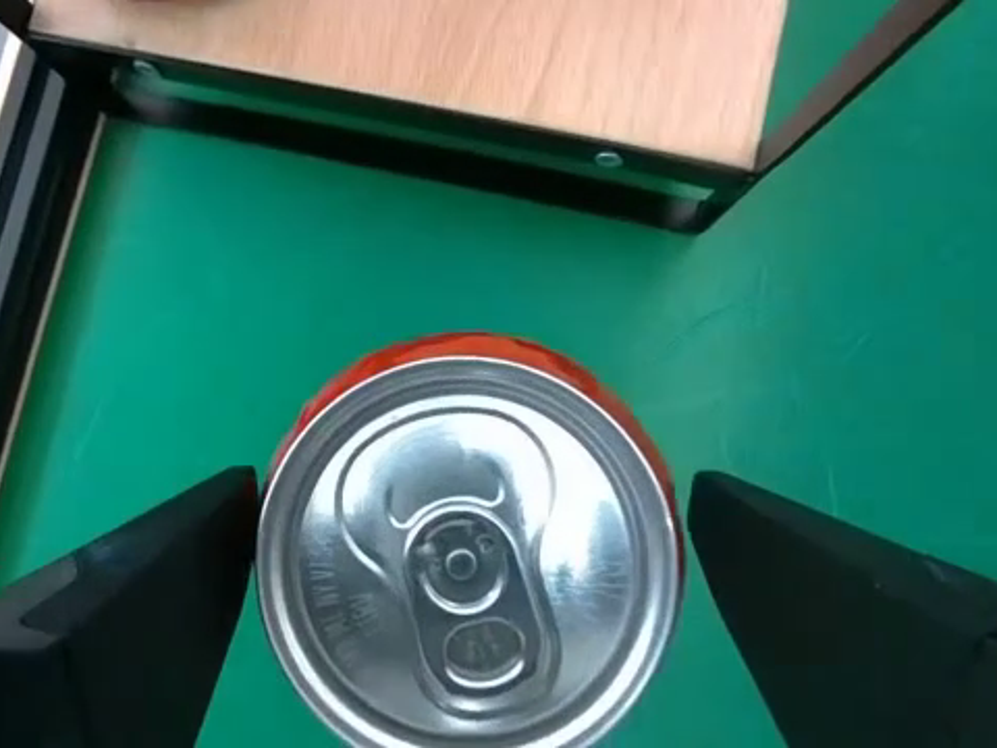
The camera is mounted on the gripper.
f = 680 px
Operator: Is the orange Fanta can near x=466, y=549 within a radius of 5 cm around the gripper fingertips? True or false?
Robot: true
